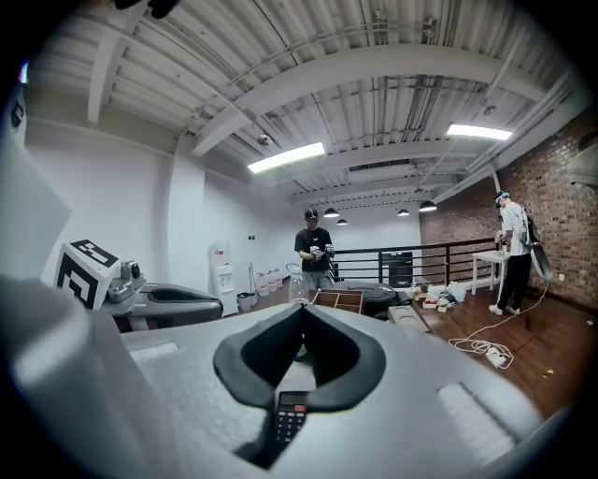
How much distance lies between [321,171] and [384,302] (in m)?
2.73

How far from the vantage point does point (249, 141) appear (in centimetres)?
206.0

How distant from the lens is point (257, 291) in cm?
303.1

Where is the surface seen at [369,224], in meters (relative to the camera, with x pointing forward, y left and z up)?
(5.378, -2.706, 0.481)

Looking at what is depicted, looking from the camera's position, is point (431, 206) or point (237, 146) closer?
point (237, 146)

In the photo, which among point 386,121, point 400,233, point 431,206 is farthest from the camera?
point 400,233

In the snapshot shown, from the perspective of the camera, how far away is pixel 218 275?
2.02 m

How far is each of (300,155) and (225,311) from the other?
2655 mm

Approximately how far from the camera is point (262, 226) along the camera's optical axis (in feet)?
11.44

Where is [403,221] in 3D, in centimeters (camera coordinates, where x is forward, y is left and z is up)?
(487.0, -397.6, 61.8)

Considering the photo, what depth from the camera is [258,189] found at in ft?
11.12

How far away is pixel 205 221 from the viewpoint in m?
2.17

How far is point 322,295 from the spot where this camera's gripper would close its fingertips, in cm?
51.4

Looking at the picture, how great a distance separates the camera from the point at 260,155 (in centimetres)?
250.2

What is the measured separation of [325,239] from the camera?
1736mm

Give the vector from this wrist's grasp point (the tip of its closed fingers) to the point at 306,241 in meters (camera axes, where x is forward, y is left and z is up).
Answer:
(1.588, -0.046, -0.007)

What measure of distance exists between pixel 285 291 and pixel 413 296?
2741mm

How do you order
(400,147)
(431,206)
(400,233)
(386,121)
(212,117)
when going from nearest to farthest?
(212,117) < (386,121) < (400,147) < (431,206) < (400,233)

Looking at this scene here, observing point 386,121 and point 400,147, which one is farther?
point 400,147

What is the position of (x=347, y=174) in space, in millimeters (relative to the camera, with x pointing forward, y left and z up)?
(3548, -1204, 1697)

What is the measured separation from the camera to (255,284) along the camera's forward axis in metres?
3.06

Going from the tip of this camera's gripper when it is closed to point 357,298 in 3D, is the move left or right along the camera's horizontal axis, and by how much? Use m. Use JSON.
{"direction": "right", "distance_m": 0.222}

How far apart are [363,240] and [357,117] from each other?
15.130 feet

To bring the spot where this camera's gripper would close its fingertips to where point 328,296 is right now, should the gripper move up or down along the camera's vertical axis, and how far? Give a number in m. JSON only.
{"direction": "down", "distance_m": 0.198}

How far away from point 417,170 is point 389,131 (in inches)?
55.61

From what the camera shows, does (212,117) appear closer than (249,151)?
Yes

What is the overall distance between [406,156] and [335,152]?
54.97 inches
